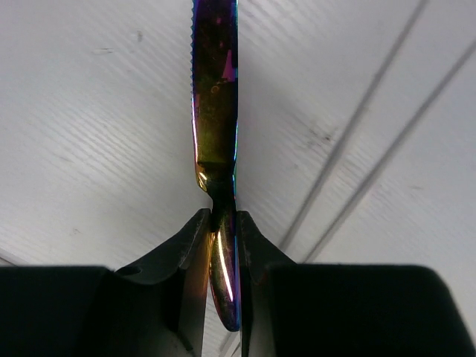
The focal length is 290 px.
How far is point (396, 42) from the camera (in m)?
0.124
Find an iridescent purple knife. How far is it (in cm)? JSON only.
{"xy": [216, 111], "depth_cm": 12.1}
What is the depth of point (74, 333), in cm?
3.1
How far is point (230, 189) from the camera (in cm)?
13.6
